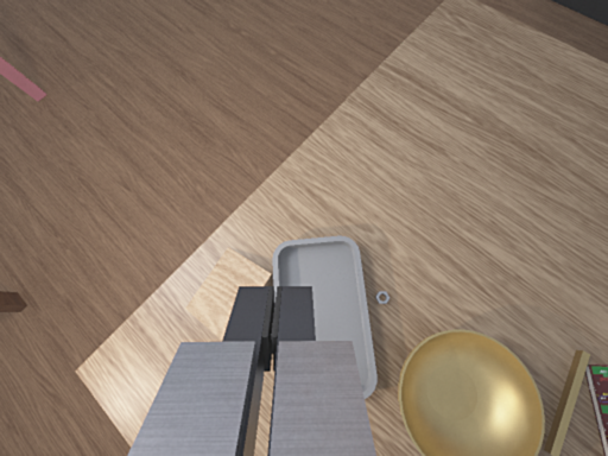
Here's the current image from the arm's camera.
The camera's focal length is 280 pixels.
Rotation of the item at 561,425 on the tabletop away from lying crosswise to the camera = 59°
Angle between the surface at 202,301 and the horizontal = 15°
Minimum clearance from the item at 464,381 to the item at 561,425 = 6 centimeters
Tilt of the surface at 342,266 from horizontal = 0°
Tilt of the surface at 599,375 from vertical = 89°
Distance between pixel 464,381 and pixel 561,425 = 13 centimeters
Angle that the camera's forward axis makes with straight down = 17°
